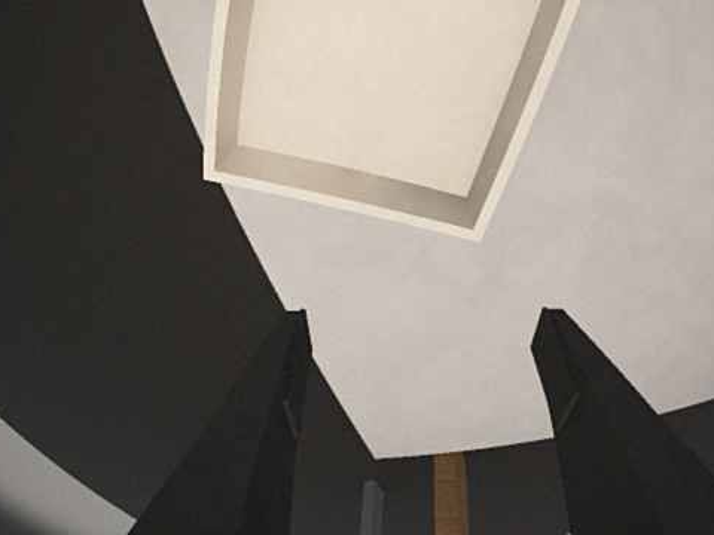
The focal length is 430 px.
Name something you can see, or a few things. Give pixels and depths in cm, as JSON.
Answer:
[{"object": "tray", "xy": [380, 101], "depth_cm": 26.5}]

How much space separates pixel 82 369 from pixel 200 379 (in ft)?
2.78

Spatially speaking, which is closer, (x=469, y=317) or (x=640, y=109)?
(x=640, y=109)

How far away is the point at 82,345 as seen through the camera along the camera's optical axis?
1963 millimetres

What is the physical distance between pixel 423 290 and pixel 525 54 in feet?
0.69

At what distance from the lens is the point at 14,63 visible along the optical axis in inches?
40.73

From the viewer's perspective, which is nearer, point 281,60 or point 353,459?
point 281,60

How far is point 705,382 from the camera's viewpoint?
42.2 centimetres

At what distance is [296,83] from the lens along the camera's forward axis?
0.26 metres

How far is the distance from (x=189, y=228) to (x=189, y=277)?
0.759ft

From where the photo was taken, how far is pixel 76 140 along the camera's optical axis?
47.88 inches

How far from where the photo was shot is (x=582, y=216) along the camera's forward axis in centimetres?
30.2

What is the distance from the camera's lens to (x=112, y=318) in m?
1.78

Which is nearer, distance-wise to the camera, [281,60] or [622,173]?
[281,60]

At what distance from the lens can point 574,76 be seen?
0.24 m

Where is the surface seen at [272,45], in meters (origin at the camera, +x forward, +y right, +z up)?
(0.247, -0.056, 0.142)

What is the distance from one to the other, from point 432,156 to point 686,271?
0.27 meters

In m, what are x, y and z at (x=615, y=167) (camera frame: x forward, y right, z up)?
(0.272, 0.190, 0.075)
